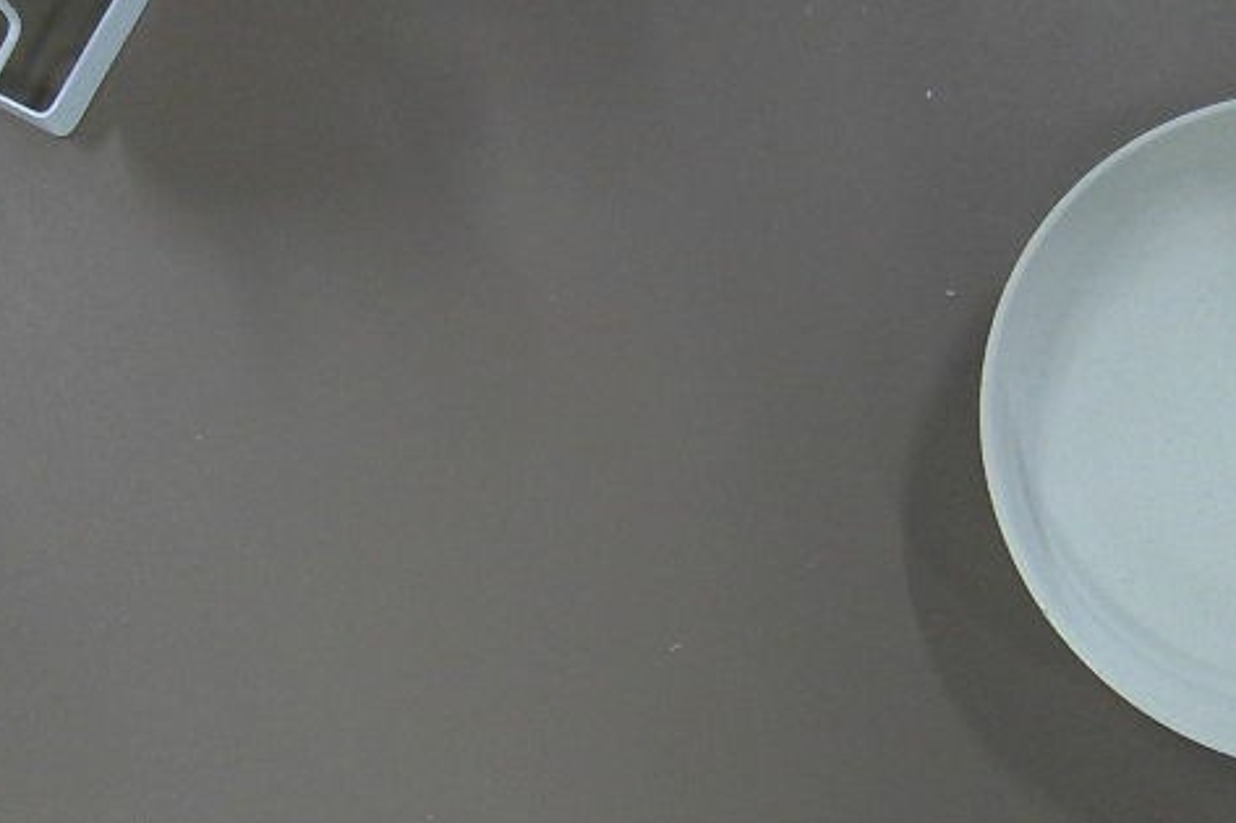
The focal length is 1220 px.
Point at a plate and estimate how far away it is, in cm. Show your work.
Location: (1203, 387)
Edge pixels: (1203, 111), (1203, 743)
Size in pixels = 743 - 111 = 632 px
Real size ≈ 18.7 cm
Depth = focal length * real size / size in pixels = 1220 * 18.7 / 632 = 36.1 cm
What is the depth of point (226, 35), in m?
0.401
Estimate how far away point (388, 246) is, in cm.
39.2
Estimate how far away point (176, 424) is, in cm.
39.0
